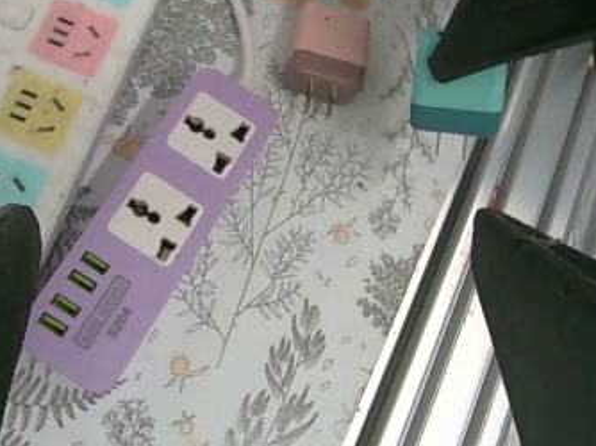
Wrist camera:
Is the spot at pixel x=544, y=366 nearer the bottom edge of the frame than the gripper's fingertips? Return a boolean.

True

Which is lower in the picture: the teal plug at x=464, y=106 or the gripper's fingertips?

The gripper's fingertips

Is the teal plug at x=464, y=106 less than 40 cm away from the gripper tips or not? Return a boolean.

True

